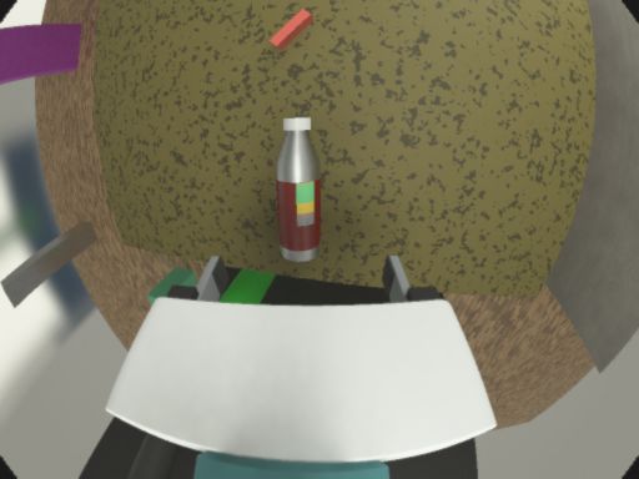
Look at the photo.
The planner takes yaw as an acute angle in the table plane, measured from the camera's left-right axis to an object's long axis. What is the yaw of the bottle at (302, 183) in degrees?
90 degrees

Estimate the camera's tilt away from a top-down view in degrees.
31 degrees

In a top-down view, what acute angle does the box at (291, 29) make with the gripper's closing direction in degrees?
44 degrees

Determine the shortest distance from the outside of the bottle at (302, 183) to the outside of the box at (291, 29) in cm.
9.0 centimeters

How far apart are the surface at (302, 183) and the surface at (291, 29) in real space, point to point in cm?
18.2 centimeters

